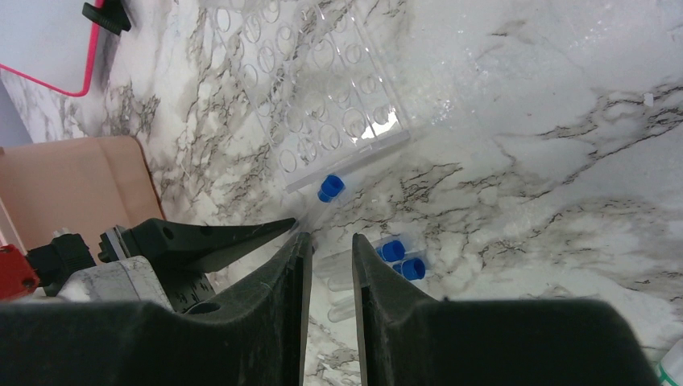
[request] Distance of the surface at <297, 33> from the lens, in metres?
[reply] 0.220
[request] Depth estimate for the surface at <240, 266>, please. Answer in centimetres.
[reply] 36.1
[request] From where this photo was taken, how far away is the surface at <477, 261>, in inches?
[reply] 7.8
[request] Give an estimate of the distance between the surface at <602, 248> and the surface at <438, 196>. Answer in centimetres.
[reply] 8.0
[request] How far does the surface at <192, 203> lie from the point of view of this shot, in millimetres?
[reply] 380
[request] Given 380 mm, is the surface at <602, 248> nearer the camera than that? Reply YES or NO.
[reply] YES
